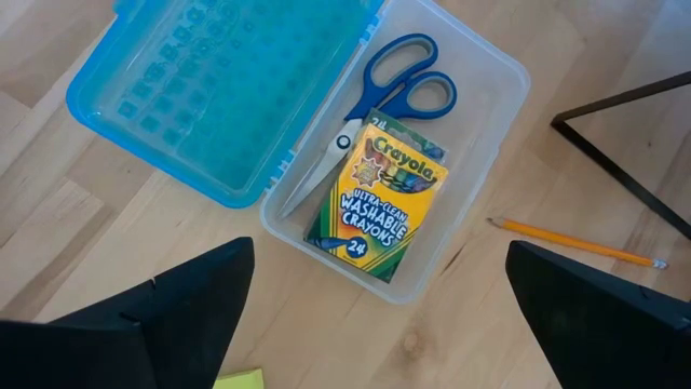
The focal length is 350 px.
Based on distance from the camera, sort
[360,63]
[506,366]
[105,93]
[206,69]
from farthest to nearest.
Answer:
[506,366]
[360,63]
[206,69]
[105,93]

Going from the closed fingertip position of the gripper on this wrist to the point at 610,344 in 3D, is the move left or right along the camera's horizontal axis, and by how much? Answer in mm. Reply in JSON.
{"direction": "right", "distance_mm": 42}

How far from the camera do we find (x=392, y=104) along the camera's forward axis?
290 mm

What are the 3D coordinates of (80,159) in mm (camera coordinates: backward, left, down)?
(-258, 200, -29)

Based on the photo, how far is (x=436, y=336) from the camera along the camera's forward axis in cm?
29.9

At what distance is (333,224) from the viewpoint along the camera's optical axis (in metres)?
0.25

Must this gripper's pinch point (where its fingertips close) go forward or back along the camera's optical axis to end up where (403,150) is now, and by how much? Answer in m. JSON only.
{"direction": "forward", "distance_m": 0.150}

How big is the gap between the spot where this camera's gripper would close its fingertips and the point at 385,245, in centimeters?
15.0

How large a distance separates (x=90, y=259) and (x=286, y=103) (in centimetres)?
18.8

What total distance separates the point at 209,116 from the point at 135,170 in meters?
0.07

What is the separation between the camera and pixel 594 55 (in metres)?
0.34

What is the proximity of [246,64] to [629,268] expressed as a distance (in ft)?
1.30

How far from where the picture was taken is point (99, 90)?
23.4 cm

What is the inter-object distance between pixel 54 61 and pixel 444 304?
1.186 ft

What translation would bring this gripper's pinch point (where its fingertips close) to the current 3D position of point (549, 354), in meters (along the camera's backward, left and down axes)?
(0.022, -0.041, 0.021)

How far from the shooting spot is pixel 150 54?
25.1 centimetres

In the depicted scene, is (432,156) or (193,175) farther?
(432,156)

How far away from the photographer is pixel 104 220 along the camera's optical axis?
0.850 feet

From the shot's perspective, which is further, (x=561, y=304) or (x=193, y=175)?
(x=193, y=175)

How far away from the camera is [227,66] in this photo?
0.27m

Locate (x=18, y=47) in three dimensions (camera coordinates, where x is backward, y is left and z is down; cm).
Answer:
(-25.5, 24.2, -11.1)

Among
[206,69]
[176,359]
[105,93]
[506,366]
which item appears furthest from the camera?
[506,366]

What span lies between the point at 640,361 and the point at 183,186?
0.28 meters

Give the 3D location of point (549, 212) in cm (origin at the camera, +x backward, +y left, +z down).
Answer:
(-32.3, -18.6, 1.3)

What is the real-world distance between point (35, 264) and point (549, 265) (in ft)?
1.06

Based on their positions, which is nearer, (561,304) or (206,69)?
(561,304)

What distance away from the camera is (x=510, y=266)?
0.10 m
